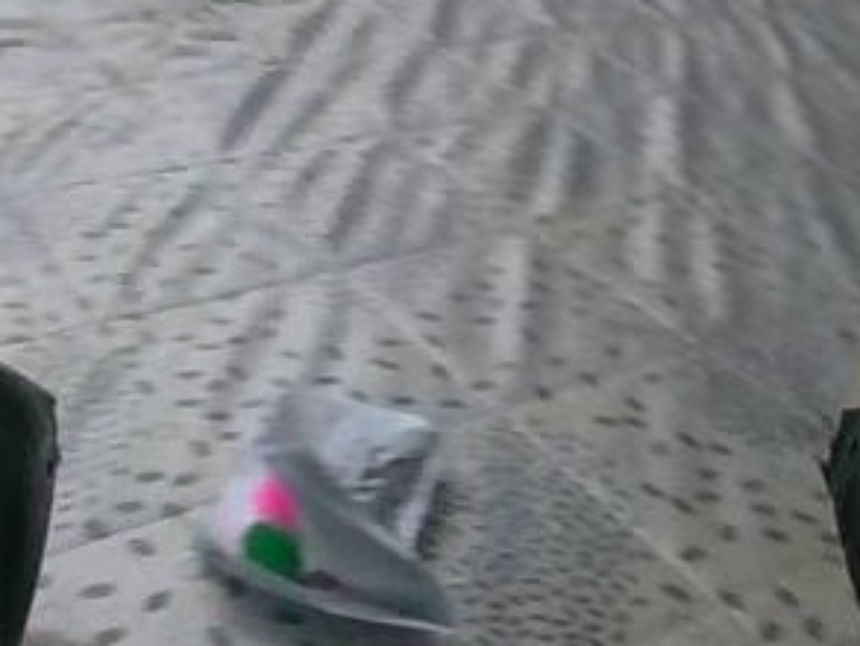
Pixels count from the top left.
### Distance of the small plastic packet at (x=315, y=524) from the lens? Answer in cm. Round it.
Around 31 cm.

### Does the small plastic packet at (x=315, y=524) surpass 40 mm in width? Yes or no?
Yes.

